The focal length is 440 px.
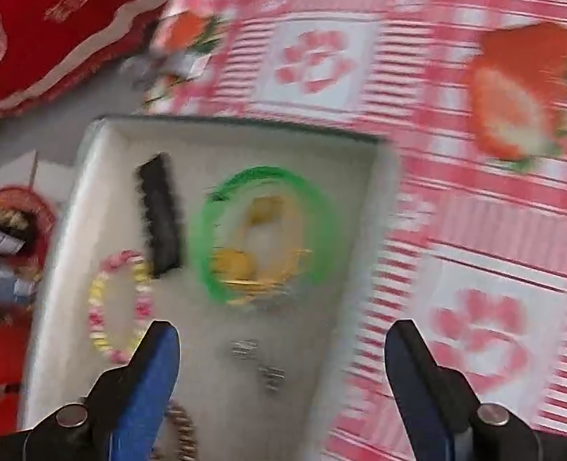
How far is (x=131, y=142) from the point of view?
289 mm

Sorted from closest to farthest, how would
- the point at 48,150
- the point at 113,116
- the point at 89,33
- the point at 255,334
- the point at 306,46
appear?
the point at 255,334, the point at 306,46, the point at 113,116, the point at 89,33, the point at 48,150

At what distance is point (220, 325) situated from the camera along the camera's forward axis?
0.228 m

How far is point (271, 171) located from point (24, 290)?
0.572 metres

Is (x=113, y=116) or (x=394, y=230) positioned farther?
(x=113, y=116)

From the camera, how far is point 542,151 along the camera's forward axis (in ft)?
0.566

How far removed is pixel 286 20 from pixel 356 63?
0.065m

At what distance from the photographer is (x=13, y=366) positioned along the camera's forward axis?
1.604 ft

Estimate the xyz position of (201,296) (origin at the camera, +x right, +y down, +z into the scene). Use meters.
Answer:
(-0.045, 0.037, 0.237)

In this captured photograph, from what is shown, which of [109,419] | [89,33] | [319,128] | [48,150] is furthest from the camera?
[48,150]

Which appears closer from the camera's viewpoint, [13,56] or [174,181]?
[174,181]

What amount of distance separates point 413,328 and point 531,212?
4.28 inches

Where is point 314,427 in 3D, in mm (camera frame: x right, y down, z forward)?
(15, 94, 191)

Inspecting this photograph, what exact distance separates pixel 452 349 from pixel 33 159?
47.19 inches

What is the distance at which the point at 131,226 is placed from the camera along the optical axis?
0.907 feet

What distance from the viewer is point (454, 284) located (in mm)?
182

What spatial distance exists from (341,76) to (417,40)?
0.156 ft

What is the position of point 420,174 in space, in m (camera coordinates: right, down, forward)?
(0.066, -0.027, 0.200)

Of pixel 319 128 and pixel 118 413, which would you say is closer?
pixel 118 413

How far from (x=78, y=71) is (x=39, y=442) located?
4.387 feet

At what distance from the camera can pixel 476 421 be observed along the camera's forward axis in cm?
7.3

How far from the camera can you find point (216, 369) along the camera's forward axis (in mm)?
224

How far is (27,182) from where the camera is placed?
1.048 meters
